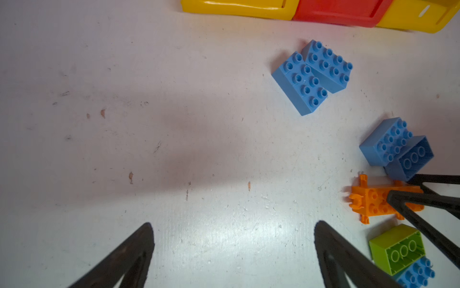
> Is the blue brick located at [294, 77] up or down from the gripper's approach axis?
up
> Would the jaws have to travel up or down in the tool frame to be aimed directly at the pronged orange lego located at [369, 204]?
down
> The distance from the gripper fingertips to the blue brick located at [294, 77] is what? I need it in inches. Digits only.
6.4
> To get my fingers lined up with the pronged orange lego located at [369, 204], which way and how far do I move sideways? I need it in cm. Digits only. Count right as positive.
17.5
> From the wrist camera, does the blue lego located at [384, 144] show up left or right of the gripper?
right
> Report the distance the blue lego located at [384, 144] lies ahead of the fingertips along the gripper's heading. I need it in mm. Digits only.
120
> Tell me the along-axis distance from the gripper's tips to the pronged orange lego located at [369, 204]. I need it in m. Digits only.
0.085
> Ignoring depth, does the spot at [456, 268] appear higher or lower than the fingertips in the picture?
lower
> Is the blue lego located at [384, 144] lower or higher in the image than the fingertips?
higher
